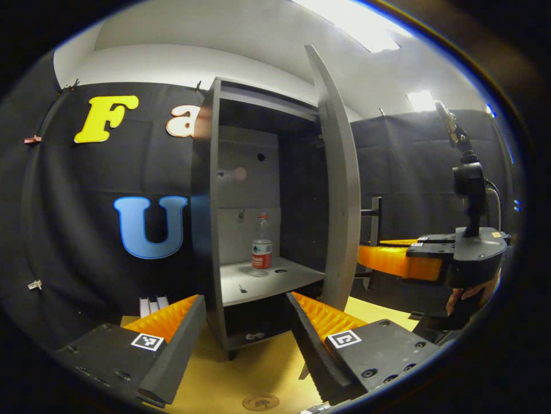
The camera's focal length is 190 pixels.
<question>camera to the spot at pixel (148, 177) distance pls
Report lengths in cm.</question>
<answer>about 62.1 centimetres</answer>
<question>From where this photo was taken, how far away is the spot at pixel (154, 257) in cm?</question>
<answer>about 61.2 centimetres</answer>
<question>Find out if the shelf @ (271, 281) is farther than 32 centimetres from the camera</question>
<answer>yes</answer>
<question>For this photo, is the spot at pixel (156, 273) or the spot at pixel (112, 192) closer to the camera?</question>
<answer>the spot at pixel (112, 192)</answer>
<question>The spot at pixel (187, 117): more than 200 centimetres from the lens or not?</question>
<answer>no</answer>
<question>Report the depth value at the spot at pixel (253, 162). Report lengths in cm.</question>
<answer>about 72.0 centimetres</answer>
